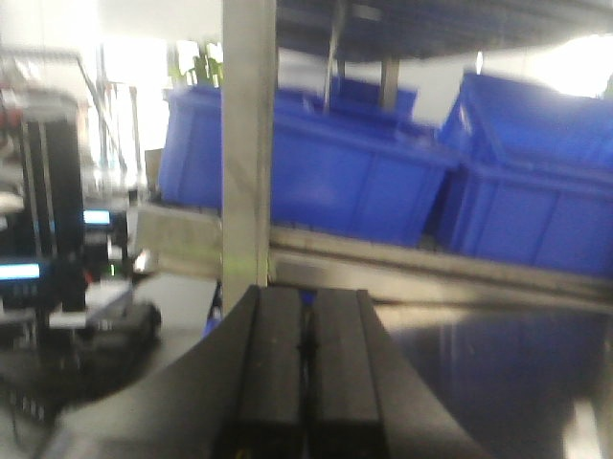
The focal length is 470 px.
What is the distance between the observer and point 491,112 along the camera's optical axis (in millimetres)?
965

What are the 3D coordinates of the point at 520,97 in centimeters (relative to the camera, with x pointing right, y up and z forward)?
(45.7, 22.5, 96.2)

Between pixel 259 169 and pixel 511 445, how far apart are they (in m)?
0.402

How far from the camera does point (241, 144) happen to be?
597mm

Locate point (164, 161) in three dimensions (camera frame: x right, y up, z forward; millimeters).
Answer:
(-192, 70, 700)

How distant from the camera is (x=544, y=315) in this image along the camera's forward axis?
0.689 metres

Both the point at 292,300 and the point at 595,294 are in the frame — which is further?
the point at 595,294

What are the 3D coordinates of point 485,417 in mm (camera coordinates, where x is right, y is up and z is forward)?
(187, -206, 467)

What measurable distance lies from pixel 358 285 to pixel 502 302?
22.2 centimetres

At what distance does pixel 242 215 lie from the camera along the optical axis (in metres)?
0.621

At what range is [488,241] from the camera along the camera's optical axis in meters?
0.740

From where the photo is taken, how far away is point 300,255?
0.673m

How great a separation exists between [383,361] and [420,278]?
24.86 inches

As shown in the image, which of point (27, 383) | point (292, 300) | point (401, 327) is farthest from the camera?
point (27, 383)

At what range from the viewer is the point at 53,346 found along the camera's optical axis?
1453 mm

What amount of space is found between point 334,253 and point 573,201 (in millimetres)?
371

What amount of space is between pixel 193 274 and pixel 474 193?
0.440m

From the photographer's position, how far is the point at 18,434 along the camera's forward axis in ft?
4.157

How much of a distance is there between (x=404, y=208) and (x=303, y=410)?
723 millimetres

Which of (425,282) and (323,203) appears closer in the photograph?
(425,282)

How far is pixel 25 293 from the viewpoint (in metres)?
1.217

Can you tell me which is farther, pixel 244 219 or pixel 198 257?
pixel 198 257

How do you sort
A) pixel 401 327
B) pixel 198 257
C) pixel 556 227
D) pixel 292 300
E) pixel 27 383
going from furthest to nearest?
pixel 27 383 → pixel 556 227 → pixel 198 257 → pixel 401 327 → pixel 292 300
